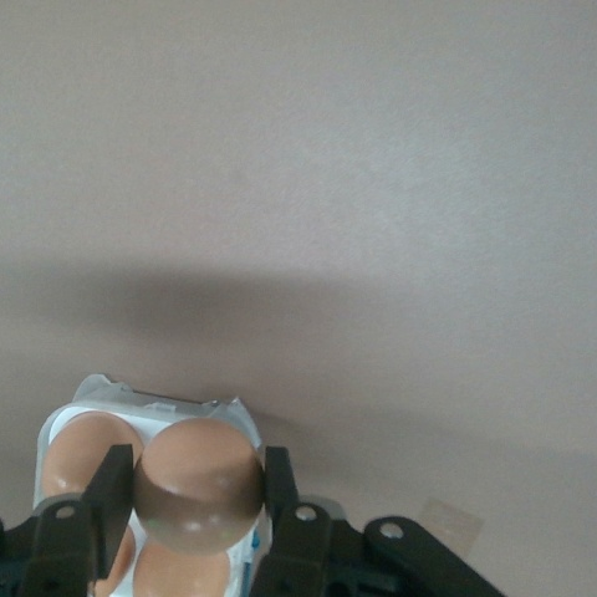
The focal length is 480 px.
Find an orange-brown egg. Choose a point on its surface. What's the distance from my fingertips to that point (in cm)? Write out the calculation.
Where the fingertips would meet: pixel (201, 475), depth: about 16.4 cm
Orange-brown egg: pixel (164, 572), depth: about 20.1 cm
Ahead = object depth - fingertip depth = 20.1 - 16.4 = 3.7 cm
Right of the fingertips: about -1.8 cm
Down from the fingertips: about 5.5 cm
Total distance = sqrt(ahead^2 + right^2 + down^2) = sqrt(3.7^2 + (-1.8)^2 + 5.5^2) = 6.9 cm
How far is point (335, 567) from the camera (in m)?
0.104
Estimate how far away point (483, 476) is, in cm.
23.2
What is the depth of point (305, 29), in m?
0.221
